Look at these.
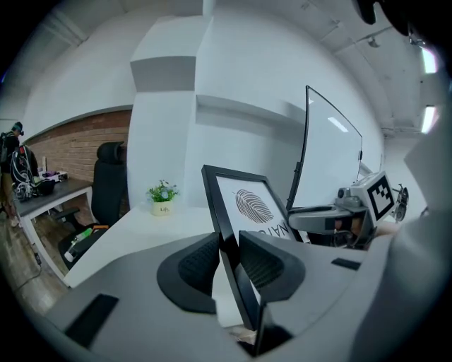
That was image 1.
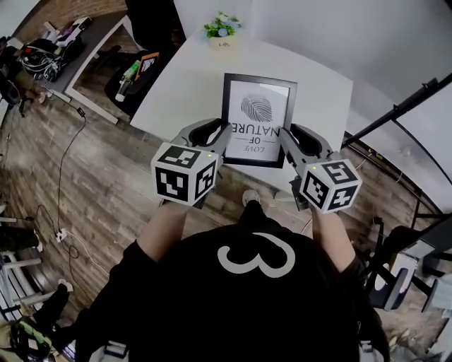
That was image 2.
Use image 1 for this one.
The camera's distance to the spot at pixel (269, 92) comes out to 60.6 cm.
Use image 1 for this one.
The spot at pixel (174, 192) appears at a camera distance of 54.6 cm.
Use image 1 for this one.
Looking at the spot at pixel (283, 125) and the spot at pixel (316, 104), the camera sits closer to the spot at pixel (316, 104).
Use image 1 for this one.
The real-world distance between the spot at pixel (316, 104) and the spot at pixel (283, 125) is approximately 33.2 cm.
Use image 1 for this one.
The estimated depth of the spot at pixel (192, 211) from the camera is 61.6 cm.
